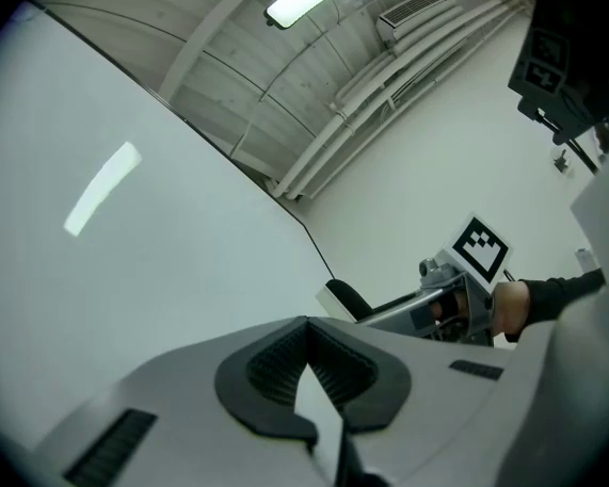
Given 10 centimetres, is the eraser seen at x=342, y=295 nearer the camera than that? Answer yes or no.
no

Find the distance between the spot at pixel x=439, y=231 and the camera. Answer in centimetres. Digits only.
104.9

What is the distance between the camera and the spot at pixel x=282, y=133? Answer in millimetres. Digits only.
1397

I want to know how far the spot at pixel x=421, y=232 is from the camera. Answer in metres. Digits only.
1.138

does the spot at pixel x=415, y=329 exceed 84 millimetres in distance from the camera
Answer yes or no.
yes

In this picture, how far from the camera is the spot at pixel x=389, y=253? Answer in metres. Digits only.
1.292

